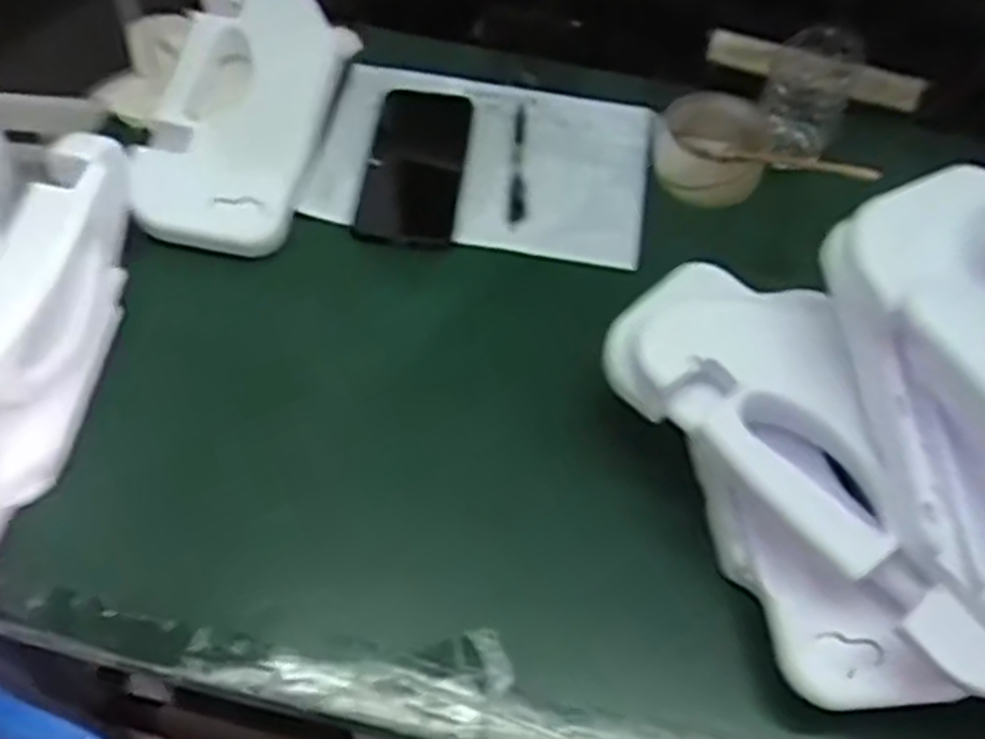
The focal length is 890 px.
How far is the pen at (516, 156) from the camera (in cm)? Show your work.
Edges: (517, 107), (517, 223)
Physical span parallel to the image plane ≈ 10.0 cm
Span in pixels = 223 − 107 = 116 px
Depth = focal length × physical span ÷ span in pixels = 890 × 10.0 ÷ 116 = 76.7 cm
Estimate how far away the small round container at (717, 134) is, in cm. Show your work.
Edges: (651, 145), (770, 144)
Physical span parallel to the image plane ≈ 10.7 cm
Span in pixels = √((770 − 651)² + (145 − 144)²) = 119 px
Depth = focal length × physical span ÷ span in pixels = 890 × 10.7 ÷ 119 = 80.0 cm
